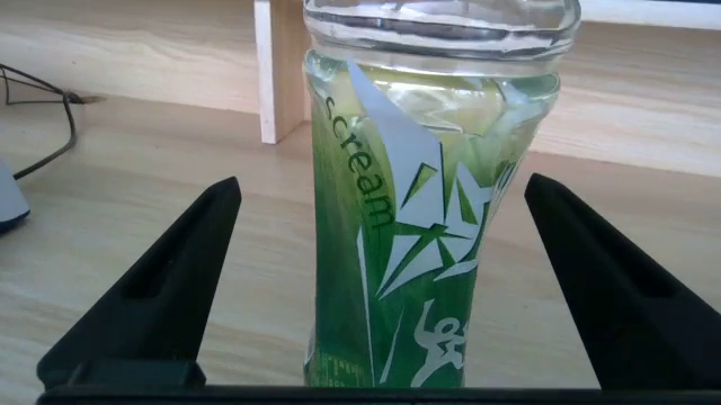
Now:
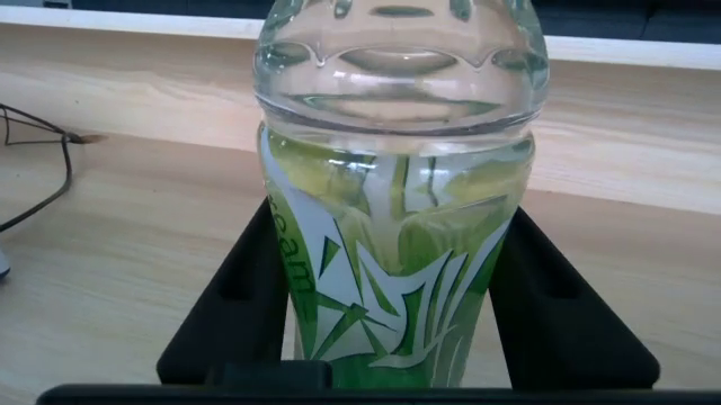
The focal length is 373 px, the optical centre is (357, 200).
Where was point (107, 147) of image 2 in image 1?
[106, 108]
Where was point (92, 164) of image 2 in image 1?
[94, 123]
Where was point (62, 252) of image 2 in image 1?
[76, 199]
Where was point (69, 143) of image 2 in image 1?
[70, 103]
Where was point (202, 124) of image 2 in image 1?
[200, 85]
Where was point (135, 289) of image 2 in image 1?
[148, 229]
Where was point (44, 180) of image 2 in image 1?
[49, 136]
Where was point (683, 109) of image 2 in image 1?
[662, 70]
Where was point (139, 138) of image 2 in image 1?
[137, 100]
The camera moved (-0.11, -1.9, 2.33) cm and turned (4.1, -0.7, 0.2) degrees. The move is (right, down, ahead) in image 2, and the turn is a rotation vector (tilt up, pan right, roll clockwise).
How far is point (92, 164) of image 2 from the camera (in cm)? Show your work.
Match in image 1: (94, 123)
Lens distortion: small
Corrected for the turn = (94, 123) rotated by (-4.1, 0.7, -0.2) degrees = (104, 152)
Parallax in x = 104 - 92 = 12 px
Pixels from centre = 104 - 357 = -253 px
Depth = (focal length * move right - pixels from centre * move ahead) / parallax = (373 * (-0.11) - (-253) * 2.33) / 12 = (-41.03 - (-589.49)) / 12 = 548.46 / 12 = 45.7 cm
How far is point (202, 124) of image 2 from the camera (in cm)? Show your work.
Match in image 1: (200, 85)
Lens distortion: small
Corrected for the turn = (200, 85) rotated by (-4.1, 0.7, -0.2) degrees = (208, 115)
Parallax in y = 115 - 124 = -9 px, too small to triangulate
Estimated depth: about 53.3 cm
